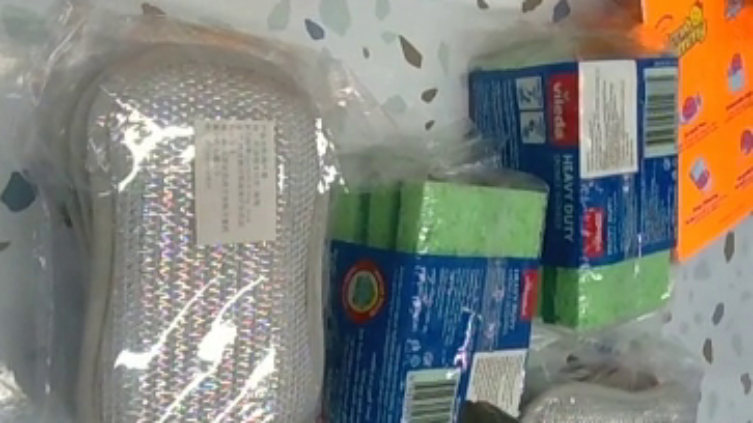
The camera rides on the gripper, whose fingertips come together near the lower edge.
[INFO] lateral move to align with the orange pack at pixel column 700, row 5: 23.3 cm right
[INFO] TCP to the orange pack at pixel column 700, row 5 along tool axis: 29.9 cm
